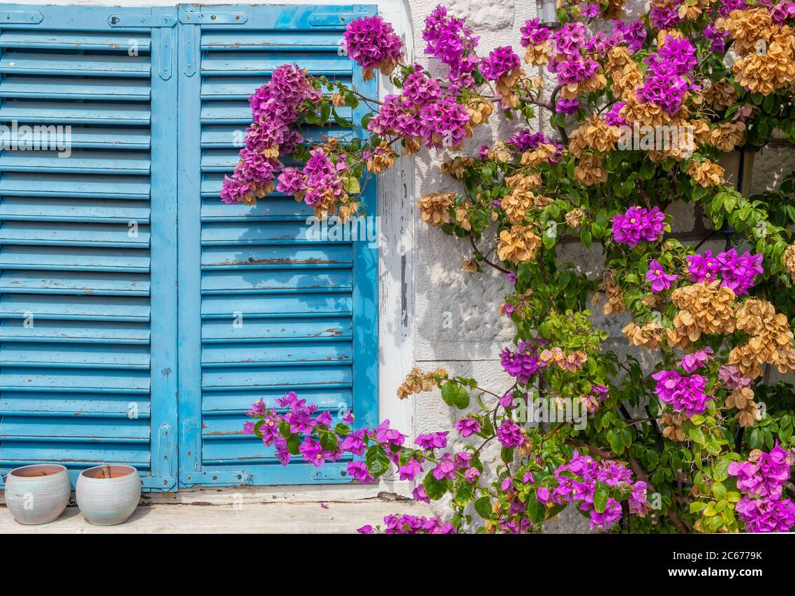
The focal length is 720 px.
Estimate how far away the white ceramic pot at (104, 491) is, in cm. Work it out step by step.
Edge pixels: (75, 494), (141, 494)
Actual span ≈ 24.3 cm
Span in the image = 141 - 75 = 66 px
Distance from the camera = focal length * actual span / span in the image = 720 * 24.3 / 66 = 265.1 cm
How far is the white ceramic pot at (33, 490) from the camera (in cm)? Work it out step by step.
Edge pixels: (4, 492), (71, 492)
Actual span ≈ 24.6 cm
Span in the image = 71 - 4 = 67 px
Distance from the camera = focal length * actual span / span in the image = 720 * 24.6 / 67 = 264.4 cm
